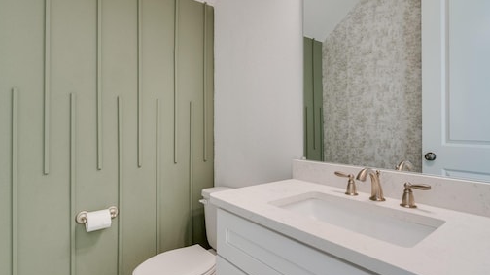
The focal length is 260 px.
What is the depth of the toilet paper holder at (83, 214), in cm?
147.9
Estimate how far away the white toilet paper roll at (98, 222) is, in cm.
147.2
